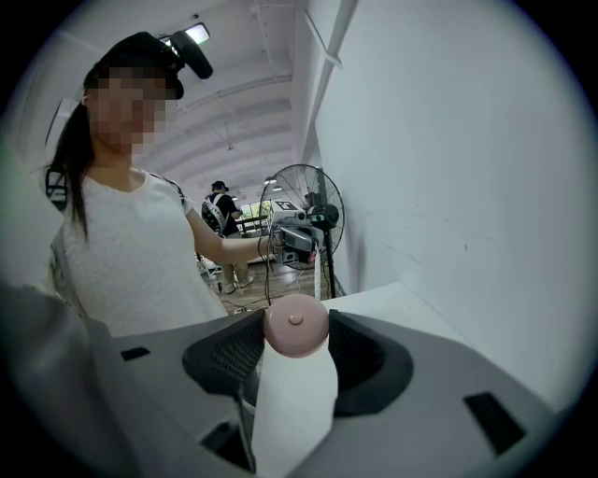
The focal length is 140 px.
> Between the small round pink tape measure at (x=296, y=326) and the spot at (x=251, y=131), which is nearer the lens?
The small round pink tape measure at (x=296, y=326).
> What depth does the camera see the spot at (x=242, y=285) at?
225 centimeters.
> I'm trying to figure out if the spot at (x=222, y=172) or the spot at (x=317, y=235) is closer to the camera. Which?
The spot at (x=317, y=235).
